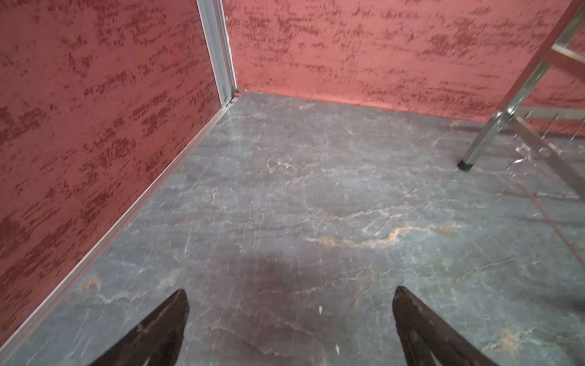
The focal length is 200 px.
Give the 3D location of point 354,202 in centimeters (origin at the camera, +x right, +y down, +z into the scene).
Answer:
(8.4, 2.6, 26.6)

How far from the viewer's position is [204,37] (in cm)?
41.4

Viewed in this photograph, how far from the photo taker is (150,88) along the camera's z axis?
32.0cm

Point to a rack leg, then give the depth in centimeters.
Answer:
(513, 104), 23.8 centimeters

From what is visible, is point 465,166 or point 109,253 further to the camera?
point 465,166

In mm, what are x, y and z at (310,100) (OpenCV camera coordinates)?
(45, -164, 443)

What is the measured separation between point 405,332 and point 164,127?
0.41 m

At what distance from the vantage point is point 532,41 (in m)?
0.32

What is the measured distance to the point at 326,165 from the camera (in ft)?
1.02

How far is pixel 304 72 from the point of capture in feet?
1.46

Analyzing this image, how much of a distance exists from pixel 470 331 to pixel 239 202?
257 millimetres

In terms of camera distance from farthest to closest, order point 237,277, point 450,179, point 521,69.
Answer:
point 521,69
point 450,179
point 237,277

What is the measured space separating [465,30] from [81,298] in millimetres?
599

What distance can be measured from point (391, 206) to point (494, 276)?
0.368 ft

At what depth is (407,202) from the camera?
0.875ft

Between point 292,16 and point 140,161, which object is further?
point 292,16

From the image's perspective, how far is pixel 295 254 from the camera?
0.22 meters

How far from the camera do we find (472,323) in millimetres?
180
